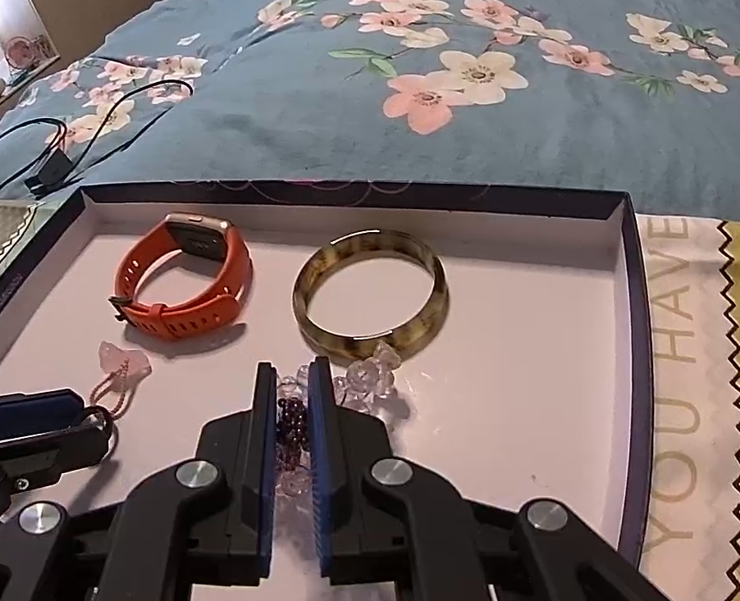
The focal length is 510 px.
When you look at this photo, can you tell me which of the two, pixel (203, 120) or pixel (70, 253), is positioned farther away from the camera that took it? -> pixel (203, 120)
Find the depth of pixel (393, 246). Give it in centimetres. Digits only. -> 21.9
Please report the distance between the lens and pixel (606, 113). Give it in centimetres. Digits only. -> 38.0
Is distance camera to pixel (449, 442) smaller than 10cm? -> no
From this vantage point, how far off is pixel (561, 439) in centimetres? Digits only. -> 15.4
